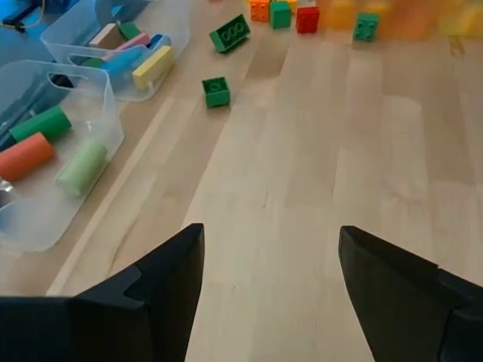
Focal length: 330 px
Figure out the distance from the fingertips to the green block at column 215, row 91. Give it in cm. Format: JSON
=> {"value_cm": 34.3}
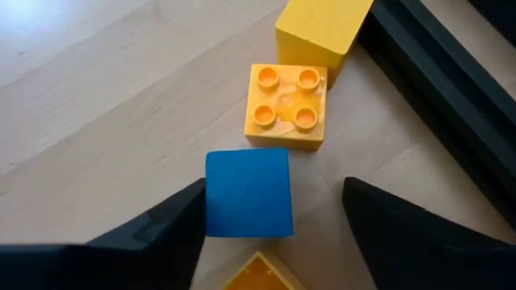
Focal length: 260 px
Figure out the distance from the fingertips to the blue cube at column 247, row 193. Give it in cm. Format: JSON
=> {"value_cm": 2.2}
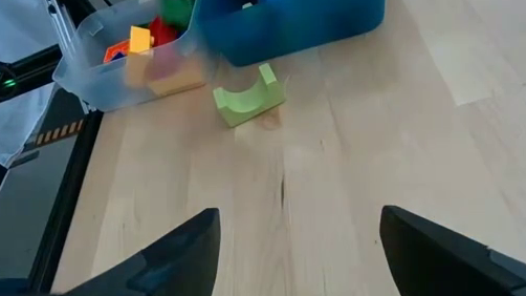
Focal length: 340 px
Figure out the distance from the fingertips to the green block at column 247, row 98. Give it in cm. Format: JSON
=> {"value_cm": 23.7}
